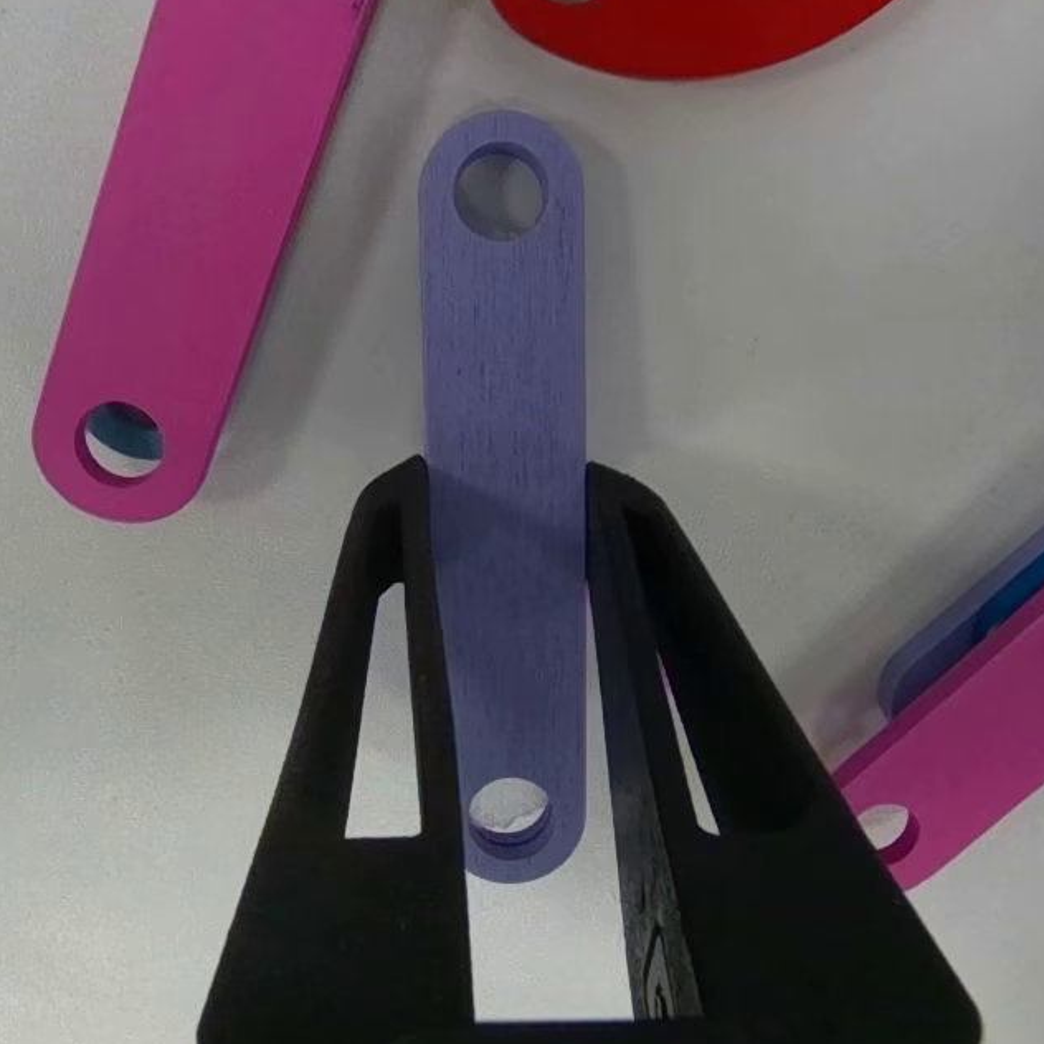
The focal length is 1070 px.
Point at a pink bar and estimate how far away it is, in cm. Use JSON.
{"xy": [212, 222], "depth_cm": 11.1}
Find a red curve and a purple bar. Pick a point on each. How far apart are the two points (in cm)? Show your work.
Red curve: pixel (709, 4), depth ~ 11.0 cm
Purple bar: pixel (501, 384), depth ~ 11.4 cm
Offset in the image plane ~ 4.5 cm
Depth offset = 11.4 - 11.0 = 0.4 cm
Straight-line distance = sqrt(offset in the image plane**2 + depth offset**2) = sqrt(4.5**2 + 0.4**2) = 4.5 cm
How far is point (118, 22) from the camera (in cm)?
11.4
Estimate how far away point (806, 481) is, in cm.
13.3
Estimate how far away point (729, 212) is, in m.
0.123
